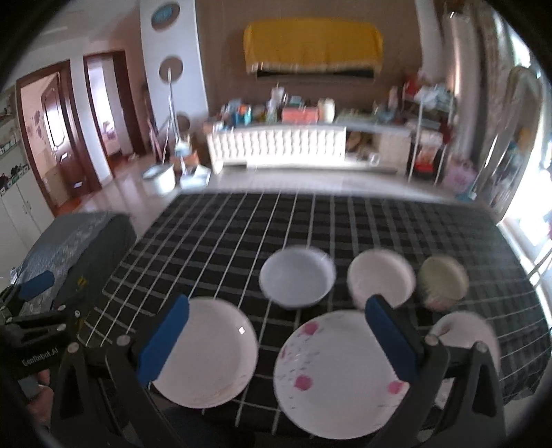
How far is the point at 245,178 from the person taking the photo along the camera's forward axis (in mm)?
1646

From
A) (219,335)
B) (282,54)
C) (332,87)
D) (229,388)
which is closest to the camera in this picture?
(229,388)

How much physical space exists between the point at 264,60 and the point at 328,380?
1.99m

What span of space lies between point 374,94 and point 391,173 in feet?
2.46

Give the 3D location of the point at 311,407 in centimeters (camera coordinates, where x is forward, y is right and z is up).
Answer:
(19.2, 4.2, -21.5)

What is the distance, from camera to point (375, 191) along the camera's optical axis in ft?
4.55

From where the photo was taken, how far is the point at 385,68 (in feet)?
4.02

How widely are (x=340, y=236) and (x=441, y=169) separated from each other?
173.5 cm

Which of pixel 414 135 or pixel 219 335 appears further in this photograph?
pixel 414 135

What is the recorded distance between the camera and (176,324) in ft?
0.28

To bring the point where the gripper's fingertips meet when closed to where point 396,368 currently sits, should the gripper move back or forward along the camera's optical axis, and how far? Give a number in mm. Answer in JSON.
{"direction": "back", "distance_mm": 63}

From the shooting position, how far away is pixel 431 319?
0.26 meters

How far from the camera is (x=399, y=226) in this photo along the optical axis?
0.45 m

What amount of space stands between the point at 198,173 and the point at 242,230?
4.727 ft

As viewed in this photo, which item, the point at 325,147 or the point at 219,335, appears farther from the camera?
the point at 325,147

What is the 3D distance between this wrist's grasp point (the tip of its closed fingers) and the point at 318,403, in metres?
0.20

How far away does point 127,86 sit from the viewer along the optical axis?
6.930 feet

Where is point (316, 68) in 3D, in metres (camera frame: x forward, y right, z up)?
(1.326, 0.327, 1.374)

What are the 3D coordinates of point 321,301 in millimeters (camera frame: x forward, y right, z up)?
(326, 71, -110)

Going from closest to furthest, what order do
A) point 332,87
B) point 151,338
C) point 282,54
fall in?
point 151,338 → point 282,54 → point 332,87

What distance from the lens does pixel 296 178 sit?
158.4 centimetres

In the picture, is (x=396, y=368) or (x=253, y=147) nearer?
(x=396, y=368)

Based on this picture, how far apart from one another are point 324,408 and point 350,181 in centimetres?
154.1

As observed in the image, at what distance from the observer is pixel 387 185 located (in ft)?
4.71

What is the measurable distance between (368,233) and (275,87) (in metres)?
1.73

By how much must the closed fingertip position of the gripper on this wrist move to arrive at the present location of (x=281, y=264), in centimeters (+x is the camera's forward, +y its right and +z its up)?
(20.7, 0.5, -1.3)

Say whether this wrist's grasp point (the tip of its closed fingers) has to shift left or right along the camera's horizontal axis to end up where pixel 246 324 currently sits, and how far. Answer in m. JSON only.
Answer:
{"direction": "left", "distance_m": 0.043}
